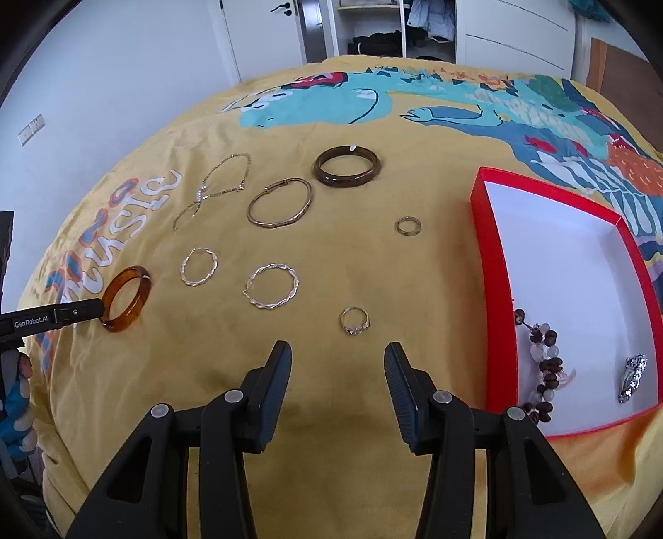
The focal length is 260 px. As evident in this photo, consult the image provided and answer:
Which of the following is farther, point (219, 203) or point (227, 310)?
point (219, 203)

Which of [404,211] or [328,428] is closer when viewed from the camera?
[328,428]

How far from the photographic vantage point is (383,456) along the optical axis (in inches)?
4.36

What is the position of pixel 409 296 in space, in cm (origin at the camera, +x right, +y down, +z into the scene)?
(4.8, 0.9, 16.5)

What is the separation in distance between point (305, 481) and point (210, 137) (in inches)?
20.77

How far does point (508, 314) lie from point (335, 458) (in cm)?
12.1

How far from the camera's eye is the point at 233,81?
5.388ft

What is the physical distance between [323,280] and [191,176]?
0.286m

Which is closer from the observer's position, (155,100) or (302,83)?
(302,83)

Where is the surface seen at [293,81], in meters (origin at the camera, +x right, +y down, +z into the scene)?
(-0.140, -0.639, 0.615)

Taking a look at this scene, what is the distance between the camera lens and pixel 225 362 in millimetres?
150

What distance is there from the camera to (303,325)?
0.531ft

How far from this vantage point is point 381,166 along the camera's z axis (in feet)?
0.853

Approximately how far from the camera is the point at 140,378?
5.59 inches

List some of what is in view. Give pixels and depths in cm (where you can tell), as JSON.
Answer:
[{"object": "dark brown bangle", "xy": [347, 167]}, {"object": "thin gold bangle", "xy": [280, 203]}, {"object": "fine chain", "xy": [216, 189]}, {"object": "red box", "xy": [490, 232], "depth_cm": 15.1}, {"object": "beaded bracelet", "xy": [543, 365]}, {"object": "silver brooch", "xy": [632, 377]}]

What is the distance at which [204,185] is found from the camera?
28.8 cm

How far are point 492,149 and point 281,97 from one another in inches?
19.12

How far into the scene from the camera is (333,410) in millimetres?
129
